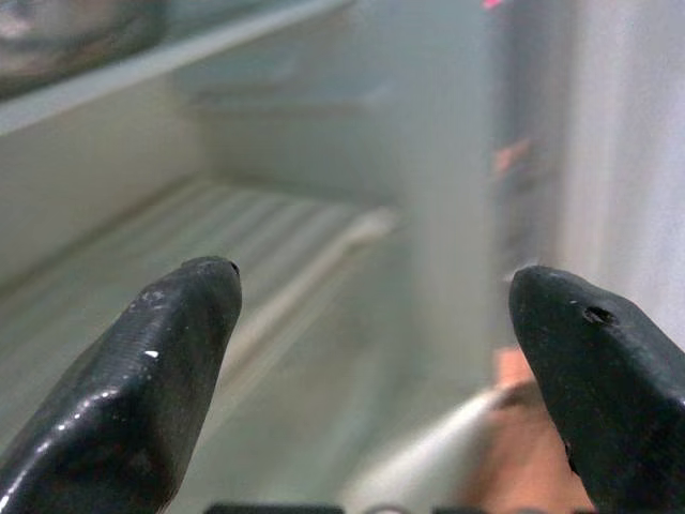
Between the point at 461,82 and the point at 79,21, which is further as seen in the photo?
the point at 461,82

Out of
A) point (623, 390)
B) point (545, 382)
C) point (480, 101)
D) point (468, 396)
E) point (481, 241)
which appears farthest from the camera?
point (468, 396)

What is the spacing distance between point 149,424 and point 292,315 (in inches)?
10.06

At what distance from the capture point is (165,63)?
0.691 feet

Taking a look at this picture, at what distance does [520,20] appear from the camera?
0.894 feet

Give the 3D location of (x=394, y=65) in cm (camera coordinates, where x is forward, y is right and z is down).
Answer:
(32.6, 3.7, -14.3)

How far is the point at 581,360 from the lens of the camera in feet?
0.240

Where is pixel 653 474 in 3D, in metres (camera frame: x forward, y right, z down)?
(0.061, 0.044, 0.031)

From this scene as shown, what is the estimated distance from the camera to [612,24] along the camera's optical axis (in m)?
0.225

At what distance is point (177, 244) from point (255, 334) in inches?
5.93

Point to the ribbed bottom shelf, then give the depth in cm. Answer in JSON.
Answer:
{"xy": [269, 247], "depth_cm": 36.1}

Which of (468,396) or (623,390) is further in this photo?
(468,396)

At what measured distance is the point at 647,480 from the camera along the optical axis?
2.45 inches

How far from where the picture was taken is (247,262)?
346 millimetres

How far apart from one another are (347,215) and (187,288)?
1.046 ft

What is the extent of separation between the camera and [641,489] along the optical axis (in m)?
0.063

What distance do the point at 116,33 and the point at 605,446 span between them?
25.4cm

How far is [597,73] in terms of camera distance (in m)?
0.244
